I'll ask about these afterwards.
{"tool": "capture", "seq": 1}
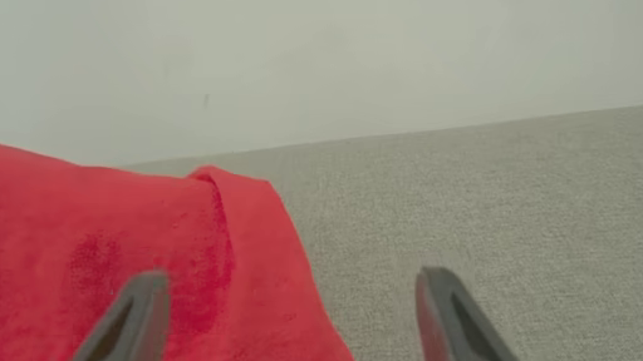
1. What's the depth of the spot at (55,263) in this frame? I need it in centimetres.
17.8
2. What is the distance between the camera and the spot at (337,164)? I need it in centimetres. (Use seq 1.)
41.1
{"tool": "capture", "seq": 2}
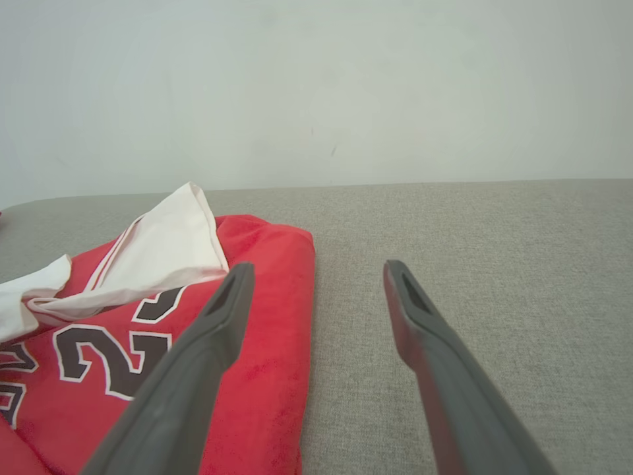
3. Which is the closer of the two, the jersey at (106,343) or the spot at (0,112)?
jersey at (106,343)
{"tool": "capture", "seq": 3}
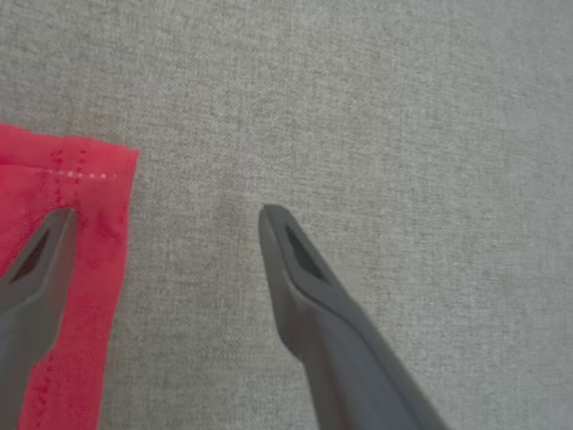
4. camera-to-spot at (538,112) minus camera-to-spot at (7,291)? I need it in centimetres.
12.8
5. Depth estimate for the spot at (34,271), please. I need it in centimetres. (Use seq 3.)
8.0
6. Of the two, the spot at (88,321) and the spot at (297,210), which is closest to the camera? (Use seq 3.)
spot at (88,321)
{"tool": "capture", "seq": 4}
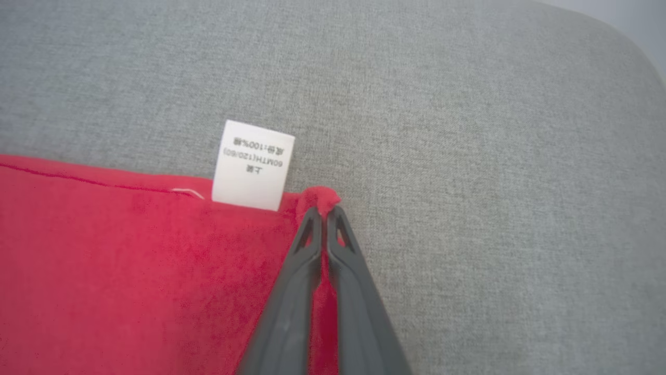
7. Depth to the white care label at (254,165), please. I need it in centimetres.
9.3
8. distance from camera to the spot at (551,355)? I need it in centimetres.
10.7
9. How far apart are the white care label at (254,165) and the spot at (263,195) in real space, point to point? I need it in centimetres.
1.3
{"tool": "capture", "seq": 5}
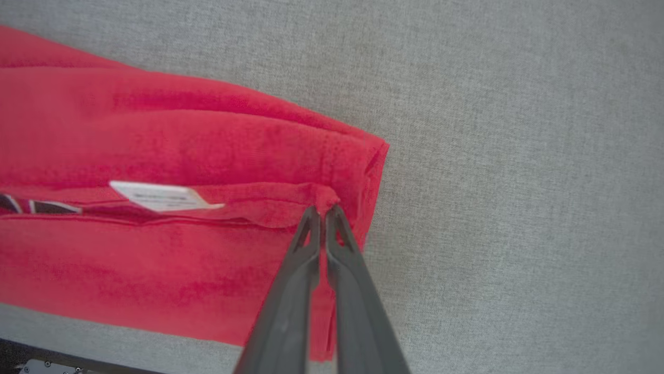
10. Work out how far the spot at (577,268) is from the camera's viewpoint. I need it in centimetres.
14.7
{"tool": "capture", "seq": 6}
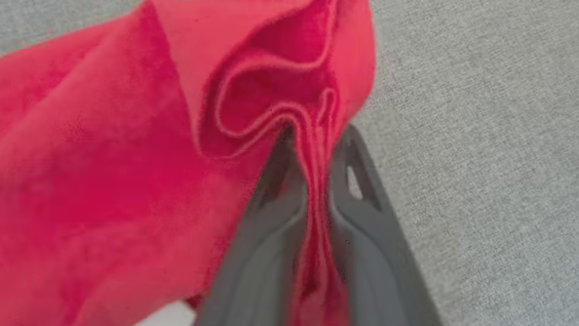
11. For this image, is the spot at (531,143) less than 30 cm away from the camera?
Yes
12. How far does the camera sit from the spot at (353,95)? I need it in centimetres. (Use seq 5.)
13.7
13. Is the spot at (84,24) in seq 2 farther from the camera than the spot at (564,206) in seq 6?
Yes
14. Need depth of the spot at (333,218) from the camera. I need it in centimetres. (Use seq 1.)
33.4
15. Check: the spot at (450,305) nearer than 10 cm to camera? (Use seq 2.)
No
